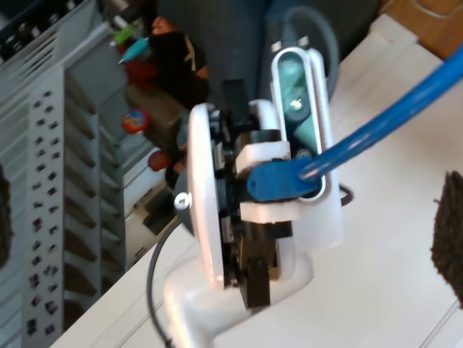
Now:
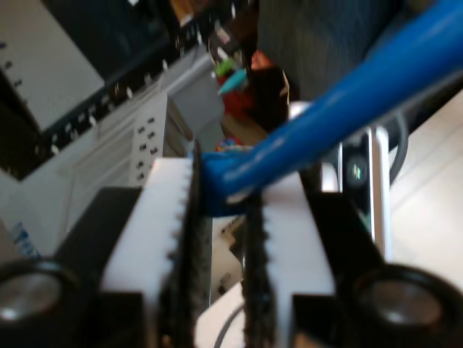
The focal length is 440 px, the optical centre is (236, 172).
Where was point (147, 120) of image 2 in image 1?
[43, 94]
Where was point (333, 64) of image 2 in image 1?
[234, 20]
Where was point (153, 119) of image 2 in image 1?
[49, 93]
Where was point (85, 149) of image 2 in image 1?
out of view
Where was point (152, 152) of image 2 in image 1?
[52, 128]
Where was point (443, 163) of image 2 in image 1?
[338, 118]
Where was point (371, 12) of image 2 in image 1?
out of view
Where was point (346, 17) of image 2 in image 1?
out of view
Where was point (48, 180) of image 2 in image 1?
out of view
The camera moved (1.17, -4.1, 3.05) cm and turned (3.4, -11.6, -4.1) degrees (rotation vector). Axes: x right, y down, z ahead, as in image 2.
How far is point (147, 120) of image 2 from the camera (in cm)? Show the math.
In image 1: (43, 94)
Lens distortion: small
With the camera's turn undone = (43, 94) rotated by (-3.4, 11.6, 4.1) degrees = (148, 115)
Shift in y = 115 - 120 = -5 px, too small to triangulate
Depth ~ 383.4 cm
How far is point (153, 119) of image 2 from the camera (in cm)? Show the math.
In image 1: (49, 93)
Lens distortion: small
With the camera's turn undone = (49, 93) rotated by (-3.4, 11.6, 4.1) degrees = (153, 114)
Shift in y = 114 - 119 = -5 px, too small to triangulate
Depth ~ 383.2 cm
